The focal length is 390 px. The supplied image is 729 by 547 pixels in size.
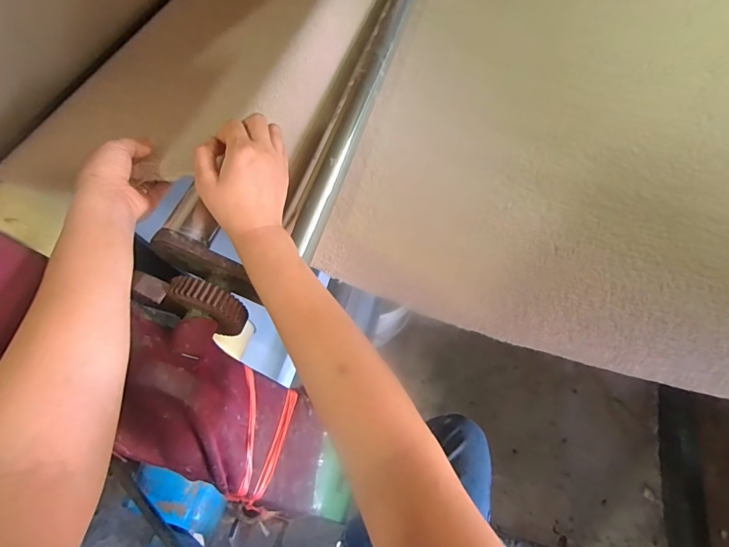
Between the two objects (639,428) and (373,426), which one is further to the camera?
(639,428)

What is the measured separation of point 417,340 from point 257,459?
1.275m

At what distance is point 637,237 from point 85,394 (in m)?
0.709

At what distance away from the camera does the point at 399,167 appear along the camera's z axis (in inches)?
23.67

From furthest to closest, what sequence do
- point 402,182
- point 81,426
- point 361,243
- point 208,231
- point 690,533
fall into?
point 690,533
point 402,182
point 361,243
point 208,231
point 81,426

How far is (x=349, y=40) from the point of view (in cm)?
65.0

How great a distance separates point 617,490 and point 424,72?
5.296ft

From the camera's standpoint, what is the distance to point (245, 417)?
0.410m

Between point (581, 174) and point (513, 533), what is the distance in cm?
125.6

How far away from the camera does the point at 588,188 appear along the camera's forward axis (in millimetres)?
666

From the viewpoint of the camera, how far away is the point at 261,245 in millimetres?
362

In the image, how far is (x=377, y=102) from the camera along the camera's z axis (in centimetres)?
65.1

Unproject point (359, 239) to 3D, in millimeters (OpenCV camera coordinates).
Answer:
(-10, -45, 529)

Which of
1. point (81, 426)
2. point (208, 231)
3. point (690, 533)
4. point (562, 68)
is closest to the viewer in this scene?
point (81, 426)

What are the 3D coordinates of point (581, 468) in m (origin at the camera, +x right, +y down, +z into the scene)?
(0.831, 0.760, 1.547)

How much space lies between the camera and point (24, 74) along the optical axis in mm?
489

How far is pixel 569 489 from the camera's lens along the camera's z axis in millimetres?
1522

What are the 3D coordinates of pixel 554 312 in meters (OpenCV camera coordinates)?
(0.255, 0.055, 0.553)

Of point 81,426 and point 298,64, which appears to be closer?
point 81,426

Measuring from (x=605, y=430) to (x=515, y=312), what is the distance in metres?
1.423

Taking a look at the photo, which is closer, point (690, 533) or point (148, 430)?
point (148, 430)

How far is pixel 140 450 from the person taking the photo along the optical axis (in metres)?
0.336

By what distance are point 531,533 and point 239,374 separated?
141.3 centimetres
